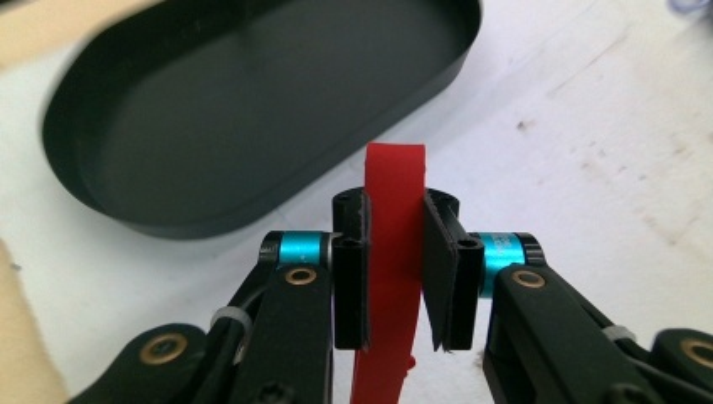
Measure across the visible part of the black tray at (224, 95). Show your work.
Actual size ≈ 20.3 cm
Opposite edges: (46, 118), (399, 118)
Size in pixels = 399 - 46 = 353 px
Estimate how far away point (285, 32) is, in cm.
26.9
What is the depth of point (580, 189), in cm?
24.1
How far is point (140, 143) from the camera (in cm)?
22.7
